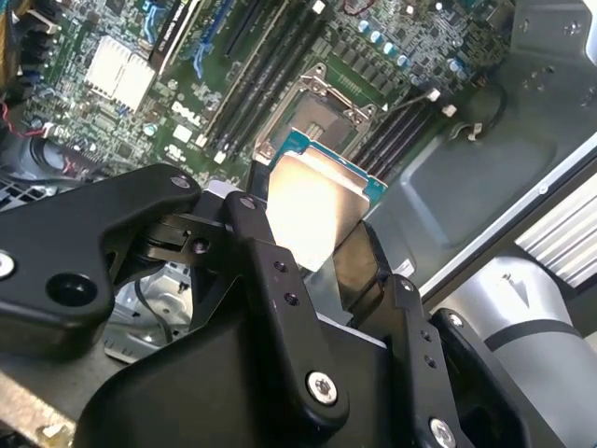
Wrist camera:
Guess how far the surface at (x=452, y=158) is from the lens. Answer: 0.301 m
how far away is the surface at (x=405, y=225) from the surface at (x=516, y=264) Answer: 0.194 m
Determine whether the surface at (x=560, y=273) or the cpu located at (x=312, y=210) is closer to the camera. Answer: the cpu located at (x=312, y=210)
Give me the depth of the surface at (x=257, y=252). Answer: 0.088 m
How far is it from the cpu located at (x=312, y=210) over to the surface at (x=452, y=158)? Answer: 0.205 m
Is the surface at (x=60, y=259) more in the foreground than the surface at (x=516, y=264)? Answer: yep
The surface at (x=204, y=295) is how far from the camera? Answer: 0.106 m
